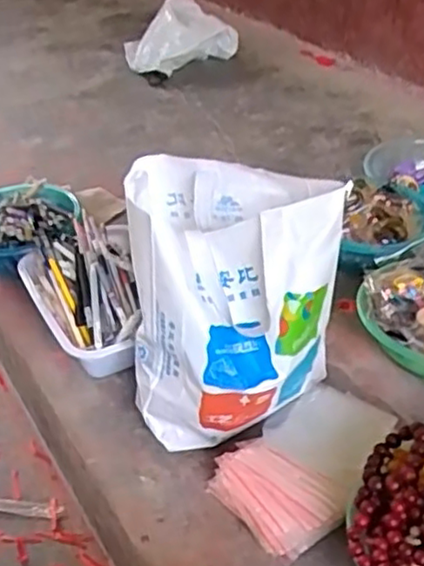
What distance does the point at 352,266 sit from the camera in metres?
1.105

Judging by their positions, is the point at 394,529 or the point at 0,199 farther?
the point at 0,199

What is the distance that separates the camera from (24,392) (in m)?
1.024

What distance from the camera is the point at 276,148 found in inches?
62.84

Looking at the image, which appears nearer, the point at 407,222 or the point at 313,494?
the point at 313,494

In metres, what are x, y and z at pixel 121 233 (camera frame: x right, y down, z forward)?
(-0.156, -0.085, 1.151)

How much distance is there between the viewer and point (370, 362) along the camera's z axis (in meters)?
0.964

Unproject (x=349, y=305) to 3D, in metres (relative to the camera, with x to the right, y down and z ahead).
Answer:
(0.215, 0.036, 1.067)

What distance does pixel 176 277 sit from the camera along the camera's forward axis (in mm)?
720

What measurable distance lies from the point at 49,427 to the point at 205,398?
0.313 meters

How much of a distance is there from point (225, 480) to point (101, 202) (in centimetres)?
76.8

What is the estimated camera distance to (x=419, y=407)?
2.980ft

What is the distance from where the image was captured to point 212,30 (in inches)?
74.10

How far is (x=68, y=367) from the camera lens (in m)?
0.977

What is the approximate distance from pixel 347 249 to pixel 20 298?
1.779 feet

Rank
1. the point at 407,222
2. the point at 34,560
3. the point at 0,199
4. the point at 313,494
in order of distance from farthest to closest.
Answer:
the point at 0,199
the point at 407,222
the point at 34,560
the point at 313,494

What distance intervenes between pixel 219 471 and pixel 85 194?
785 mm

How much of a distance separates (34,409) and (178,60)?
46.18 inches

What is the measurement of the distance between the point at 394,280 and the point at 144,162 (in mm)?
387

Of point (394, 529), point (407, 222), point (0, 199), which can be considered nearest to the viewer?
point (394, 529)

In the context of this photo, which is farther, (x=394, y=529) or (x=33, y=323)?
(x=33, y=323)

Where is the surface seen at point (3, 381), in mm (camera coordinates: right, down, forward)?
(-397, 187, 1242)

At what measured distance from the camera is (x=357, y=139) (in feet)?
4.953
